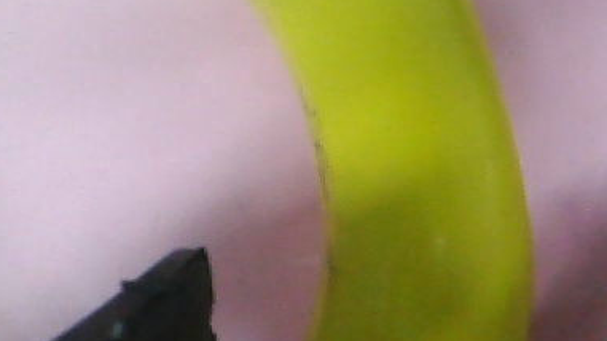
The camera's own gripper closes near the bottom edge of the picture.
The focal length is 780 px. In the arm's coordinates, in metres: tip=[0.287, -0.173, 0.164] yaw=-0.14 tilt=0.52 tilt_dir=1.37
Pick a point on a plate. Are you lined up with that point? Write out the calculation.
Plate: pixel (105, 121)
Going straight down, the gripper lands at: (408, 326)
Error right in the image: about -0.062 m
Error up in the image: about 0.037 m
Image right, in the arm's axes = (cos(yaw), sin(yaw)) = (cos(-0.14), sin(-0.14)) = (0.990, -0.140)
Image up, in the arm's axes = (-sin(yaw), cos(yaw)) = (0.140, 0.990)
Move = error right * image right + error up * image up = -0.062 * (0.990, -0.140) + 0.037 * (0.140, 0.990) = (-0.056, 0.045) m
Target = tip + move = (0.287, -0.173) + (-0.056, 0.045) = (0.231, -0.128) m
Distance to move = sqrt((-0.056)^2 + 0.045^2) = 0.072 m
Lined up (within 0.02 m)? 0.072 >= 0.02, so no
